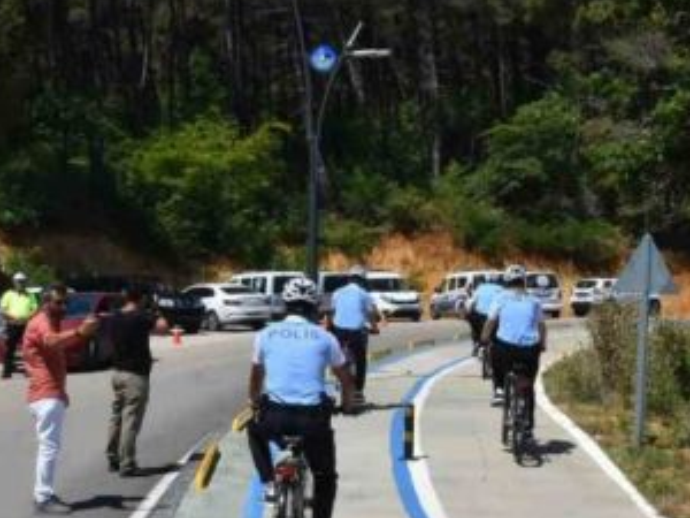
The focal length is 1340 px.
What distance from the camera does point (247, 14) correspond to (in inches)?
2618

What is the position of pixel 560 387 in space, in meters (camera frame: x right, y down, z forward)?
(3.02, 1.81, 18.82)

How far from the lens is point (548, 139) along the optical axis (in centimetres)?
6277

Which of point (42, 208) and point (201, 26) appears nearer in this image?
point (42, 208)

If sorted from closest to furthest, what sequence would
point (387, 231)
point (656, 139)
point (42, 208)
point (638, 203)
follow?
point (656, 139) < point (638, 203) < point (42, 208) < point (387, 231)

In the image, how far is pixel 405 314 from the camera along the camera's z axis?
47.9m

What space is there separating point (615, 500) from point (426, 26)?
181ft

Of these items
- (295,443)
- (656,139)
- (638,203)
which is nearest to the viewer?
(295,443)

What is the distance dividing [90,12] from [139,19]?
30.3 ft

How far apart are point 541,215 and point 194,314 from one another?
2818 centimetres

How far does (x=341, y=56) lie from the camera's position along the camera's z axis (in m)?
27.6

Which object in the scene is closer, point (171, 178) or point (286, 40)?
point (171, 178)

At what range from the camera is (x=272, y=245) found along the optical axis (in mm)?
53639

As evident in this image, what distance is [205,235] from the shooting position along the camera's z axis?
52.0 meters

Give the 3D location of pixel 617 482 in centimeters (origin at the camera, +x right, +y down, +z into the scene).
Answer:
(245, 201, 1202)

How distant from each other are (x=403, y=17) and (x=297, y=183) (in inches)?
430

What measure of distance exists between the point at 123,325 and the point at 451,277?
40.8 meters

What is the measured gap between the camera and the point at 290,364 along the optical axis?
8072 mm

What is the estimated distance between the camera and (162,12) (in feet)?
221

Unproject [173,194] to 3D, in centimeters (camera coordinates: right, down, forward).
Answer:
(-663, -249, 5159)

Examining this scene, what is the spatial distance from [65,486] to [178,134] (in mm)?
42814

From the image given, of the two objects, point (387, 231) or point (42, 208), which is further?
point (387, 231)

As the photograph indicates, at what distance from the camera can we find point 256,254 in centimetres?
5261
